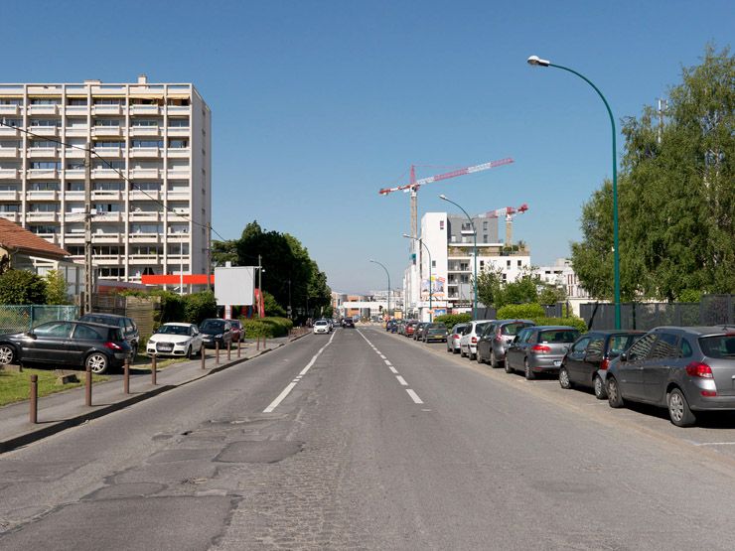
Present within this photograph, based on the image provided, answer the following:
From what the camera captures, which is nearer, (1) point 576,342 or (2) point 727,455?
(2) point 727,455

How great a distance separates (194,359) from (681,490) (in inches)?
994

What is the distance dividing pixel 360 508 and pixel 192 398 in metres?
10.3

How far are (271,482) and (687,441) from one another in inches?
229

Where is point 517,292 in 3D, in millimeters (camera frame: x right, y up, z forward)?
(13257, -1488, 66250)

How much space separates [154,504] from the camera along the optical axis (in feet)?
21.2

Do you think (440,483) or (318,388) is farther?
(318,388)

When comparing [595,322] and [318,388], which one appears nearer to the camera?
[318,388]

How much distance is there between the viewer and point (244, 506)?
21.0 ft

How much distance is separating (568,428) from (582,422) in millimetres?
831

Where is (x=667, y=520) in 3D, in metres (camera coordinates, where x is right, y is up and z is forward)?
(2.36, -1.93, 5.90)

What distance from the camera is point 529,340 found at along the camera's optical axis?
2072 centimetres

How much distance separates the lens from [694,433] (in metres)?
10.7

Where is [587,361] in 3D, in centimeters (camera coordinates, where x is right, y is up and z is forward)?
(469, -184, 1603)

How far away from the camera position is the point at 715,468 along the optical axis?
8.15 metres

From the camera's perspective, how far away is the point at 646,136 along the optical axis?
38875 millimetres

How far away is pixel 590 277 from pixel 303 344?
19276 millimetres

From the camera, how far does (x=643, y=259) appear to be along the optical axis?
118 ft

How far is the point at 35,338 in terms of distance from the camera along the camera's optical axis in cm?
2097

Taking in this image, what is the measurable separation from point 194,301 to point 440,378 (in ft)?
98.3

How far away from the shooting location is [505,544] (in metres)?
5.25

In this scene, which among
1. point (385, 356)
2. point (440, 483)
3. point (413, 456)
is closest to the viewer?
point (440, 483)

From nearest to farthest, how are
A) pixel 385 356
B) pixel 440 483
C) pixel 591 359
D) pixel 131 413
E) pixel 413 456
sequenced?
pixel 440 483
pixel 413 456
pixel 131 413
pixel 591 359
pixel 385 356
